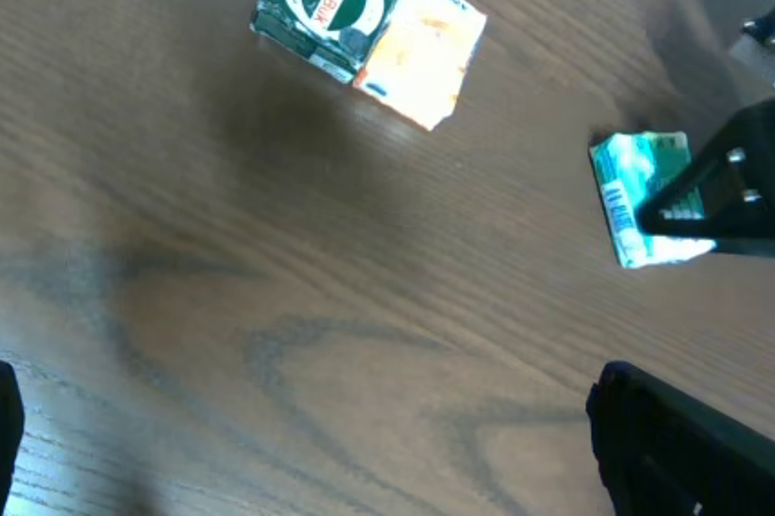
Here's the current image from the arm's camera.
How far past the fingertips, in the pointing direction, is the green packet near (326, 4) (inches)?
9.7in
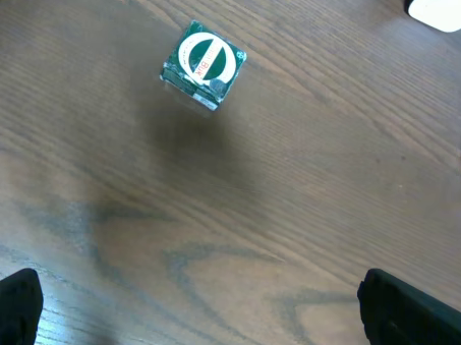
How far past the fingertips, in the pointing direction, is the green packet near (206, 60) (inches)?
9.9in
